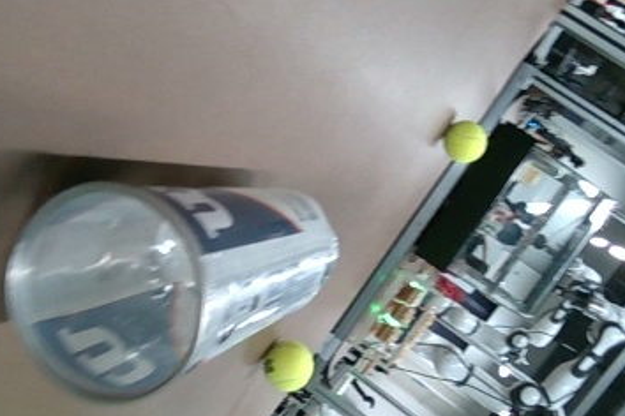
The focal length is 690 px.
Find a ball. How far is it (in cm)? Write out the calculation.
Position in the image: (288, 362)
Edges: (271, 382), (306, 347)
Size in the image = sqrt((306 - 271)^2 + (382 - 347)^2) = 49 px
Actual size: about 6.5 cm
Distance from the camera = focal length * actual size / size in the image = 690 * 6.5 / 49 = 91.5 cm
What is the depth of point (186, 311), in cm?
23.7
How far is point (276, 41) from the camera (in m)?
0.32
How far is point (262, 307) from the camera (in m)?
0.29
